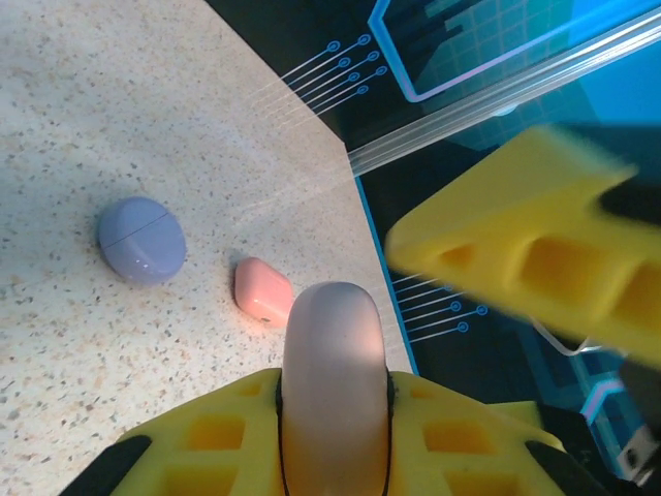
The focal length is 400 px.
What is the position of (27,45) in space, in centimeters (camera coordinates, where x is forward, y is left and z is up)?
(21.0, 15.9, 10.6)

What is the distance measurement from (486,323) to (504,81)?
0.42m

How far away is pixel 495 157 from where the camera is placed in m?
0.07

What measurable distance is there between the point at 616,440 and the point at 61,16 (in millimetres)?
777

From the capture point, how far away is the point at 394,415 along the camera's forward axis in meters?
0.07

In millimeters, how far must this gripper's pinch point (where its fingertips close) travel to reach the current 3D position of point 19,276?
152

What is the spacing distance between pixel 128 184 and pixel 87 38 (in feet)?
0.33

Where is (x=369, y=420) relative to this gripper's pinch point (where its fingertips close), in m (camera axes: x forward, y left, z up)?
(-0.025, -0.005, 0.005)

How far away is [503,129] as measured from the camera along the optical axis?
2.337 feet

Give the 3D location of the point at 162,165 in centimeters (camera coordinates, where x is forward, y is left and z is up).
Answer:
(27.3, 11.4, 5.6)

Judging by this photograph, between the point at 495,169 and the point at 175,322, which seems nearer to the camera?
the point at 495,169

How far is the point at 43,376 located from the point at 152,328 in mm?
61

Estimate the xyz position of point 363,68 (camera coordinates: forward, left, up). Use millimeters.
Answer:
(592, -48, 264)

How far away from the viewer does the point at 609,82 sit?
654 mm

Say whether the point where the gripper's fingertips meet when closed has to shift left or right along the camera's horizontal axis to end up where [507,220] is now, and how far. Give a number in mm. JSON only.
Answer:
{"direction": "right", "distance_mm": 24}

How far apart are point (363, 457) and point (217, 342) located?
0.21 metres

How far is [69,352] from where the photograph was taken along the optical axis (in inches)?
6.84

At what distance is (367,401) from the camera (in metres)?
0.07

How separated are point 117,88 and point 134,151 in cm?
4.5

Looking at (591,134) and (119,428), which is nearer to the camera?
(591,134)

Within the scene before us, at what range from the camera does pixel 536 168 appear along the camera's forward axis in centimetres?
6.0

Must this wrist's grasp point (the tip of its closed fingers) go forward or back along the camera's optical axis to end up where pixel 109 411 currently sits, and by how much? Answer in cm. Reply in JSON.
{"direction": "forward", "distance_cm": 8.7}

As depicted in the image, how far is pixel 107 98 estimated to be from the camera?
0.25 meters

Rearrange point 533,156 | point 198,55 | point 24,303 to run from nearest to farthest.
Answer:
point 533,156 < point 24,303 < point 198,55

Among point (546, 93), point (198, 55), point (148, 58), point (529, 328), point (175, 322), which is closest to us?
point (175, 322)

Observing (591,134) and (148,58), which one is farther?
(148,58)

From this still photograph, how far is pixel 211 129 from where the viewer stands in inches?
13.67
